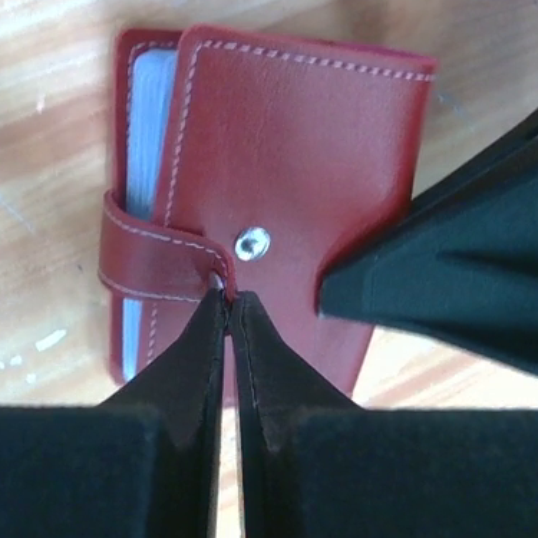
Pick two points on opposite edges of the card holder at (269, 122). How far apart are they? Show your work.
Physical size ~ 7.4 cm
Opposite edges: (105, 198), (397, 221)
Size in the image = sqrt((397 - 105)**2 + (221 - 198)**2) = 293 px
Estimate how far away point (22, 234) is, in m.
0.16
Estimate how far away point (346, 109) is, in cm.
14.2
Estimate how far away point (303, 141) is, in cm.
14.4
